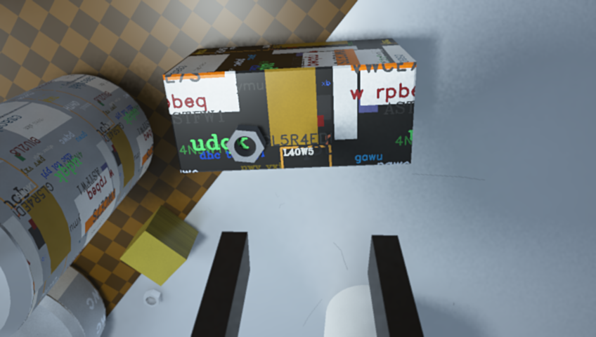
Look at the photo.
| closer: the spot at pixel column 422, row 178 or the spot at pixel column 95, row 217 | The spot at pixel column 95, row 217. |
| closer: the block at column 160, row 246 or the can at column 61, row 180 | The can. |
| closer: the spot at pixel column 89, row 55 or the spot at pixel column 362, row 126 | The spot at pixel column 362, row 126. |
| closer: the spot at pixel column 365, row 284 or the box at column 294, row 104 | The box at column 294, row 104. |
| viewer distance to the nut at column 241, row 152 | 17.6 centimetres. |
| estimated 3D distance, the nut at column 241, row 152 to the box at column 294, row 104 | 2.8 centimetres. |
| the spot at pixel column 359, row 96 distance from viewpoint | 16.9 centimetres. |
